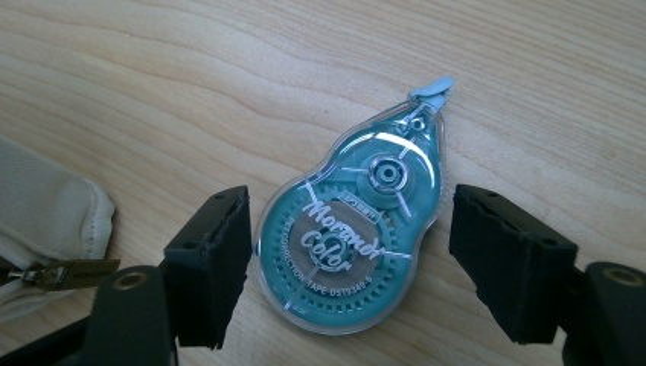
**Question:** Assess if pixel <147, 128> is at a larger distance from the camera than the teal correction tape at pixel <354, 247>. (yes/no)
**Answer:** Yes

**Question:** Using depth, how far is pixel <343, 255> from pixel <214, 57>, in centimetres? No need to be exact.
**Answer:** 9

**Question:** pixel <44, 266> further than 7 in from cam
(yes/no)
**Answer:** No

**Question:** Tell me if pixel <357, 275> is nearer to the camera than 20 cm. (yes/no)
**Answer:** Yes

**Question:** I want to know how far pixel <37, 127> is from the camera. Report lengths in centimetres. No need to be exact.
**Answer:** 13

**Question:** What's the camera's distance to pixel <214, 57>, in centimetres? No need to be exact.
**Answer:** 13

